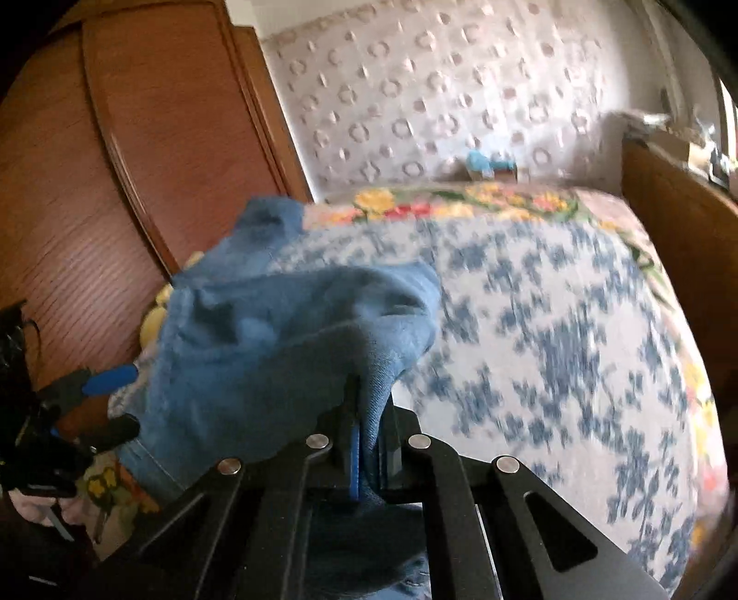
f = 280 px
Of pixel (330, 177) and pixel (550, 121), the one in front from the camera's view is pixel (550, 121).
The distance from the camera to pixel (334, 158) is 197 cm.
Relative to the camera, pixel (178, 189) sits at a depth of 76 cm.
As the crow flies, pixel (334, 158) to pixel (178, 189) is 150 cm.
